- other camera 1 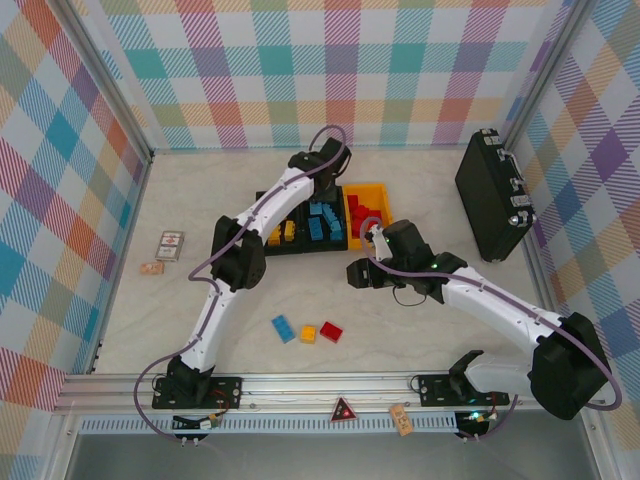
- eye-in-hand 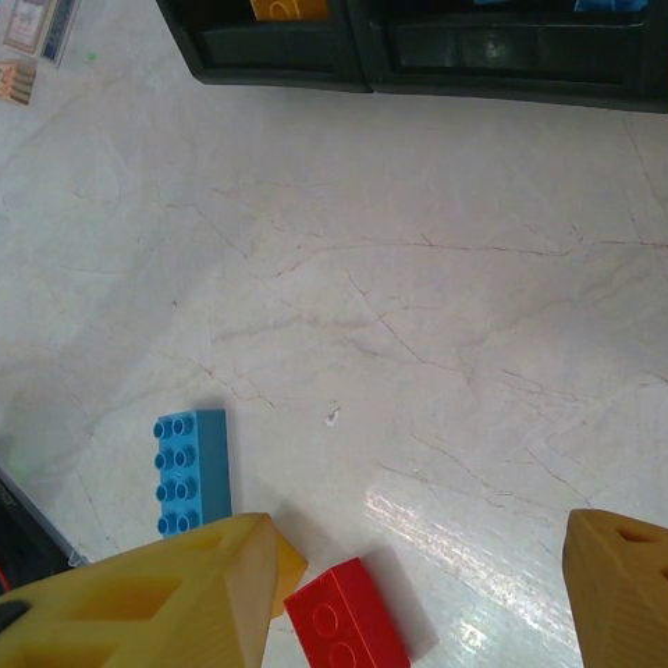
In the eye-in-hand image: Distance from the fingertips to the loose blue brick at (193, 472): twenty-one centimetres.
